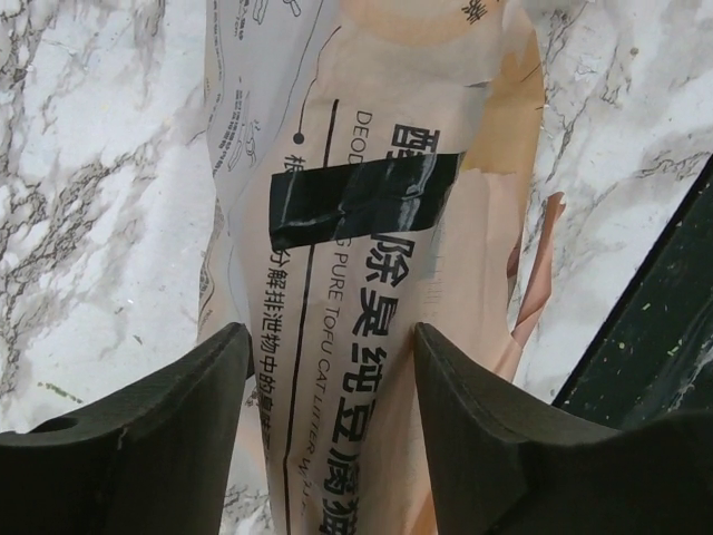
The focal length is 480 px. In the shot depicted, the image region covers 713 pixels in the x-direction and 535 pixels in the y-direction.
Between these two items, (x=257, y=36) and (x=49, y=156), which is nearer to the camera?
(x=257, y=36)

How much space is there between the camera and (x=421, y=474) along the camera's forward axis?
0.462ft

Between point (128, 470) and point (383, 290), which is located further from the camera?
point (383, 290)

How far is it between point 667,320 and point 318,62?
0.903 feet

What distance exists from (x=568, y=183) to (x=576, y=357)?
105mm

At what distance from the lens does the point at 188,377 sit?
9.8 centimetres

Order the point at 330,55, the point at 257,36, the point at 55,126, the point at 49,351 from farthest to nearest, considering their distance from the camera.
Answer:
the point at 49,351 > the point at 55,126 > the point at 257,36 > the point at 330,55

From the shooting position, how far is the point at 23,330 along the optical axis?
0.271m

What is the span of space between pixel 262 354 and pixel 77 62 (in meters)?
0.207

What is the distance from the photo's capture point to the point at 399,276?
0.118 metres

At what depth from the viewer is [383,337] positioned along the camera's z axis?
12.0 centimetres

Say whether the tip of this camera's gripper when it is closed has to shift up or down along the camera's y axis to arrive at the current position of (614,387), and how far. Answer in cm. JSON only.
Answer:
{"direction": "down", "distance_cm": 5.4}

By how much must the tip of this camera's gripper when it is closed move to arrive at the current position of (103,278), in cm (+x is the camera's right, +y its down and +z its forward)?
(-13.3, -1.5, 11.7)

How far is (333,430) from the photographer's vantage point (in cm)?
12.3

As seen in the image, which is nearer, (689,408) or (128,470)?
(128,470)

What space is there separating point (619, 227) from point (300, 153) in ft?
0.747

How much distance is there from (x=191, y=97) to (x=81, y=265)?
0.111 meters

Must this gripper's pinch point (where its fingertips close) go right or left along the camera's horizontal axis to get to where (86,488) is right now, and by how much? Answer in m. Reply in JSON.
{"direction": "left", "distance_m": 0.024}

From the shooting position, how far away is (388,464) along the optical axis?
13.2cm

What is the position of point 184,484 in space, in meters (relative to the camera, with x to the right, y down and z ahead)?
(-0.032, 0.041, 0.089)

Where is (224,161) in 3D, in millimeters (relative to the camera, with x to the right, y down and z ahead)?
(-41, -33, 150)

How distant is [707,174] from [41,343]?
1.285 feet

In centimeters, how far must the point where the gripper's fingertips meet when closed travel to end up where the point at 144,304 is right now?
16.6

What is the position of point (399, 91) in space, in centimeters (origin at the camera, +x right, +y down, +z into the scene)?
(1.0, -4.1, 11.2)

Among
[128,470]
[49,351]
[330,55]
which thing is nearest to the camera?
[128,470]

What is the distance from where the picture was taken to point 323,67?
0.114 metres

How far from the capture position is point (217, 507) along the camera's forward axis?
11.3cm
